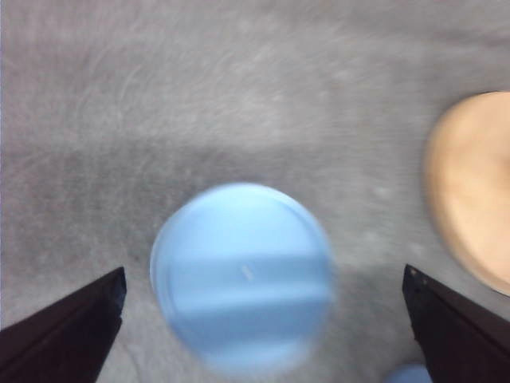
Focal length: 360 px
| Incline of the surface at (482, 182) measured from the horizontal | 1 deg |
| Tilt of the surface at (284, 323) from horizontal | 2 deg |
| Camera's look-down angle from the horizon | 76 deg |
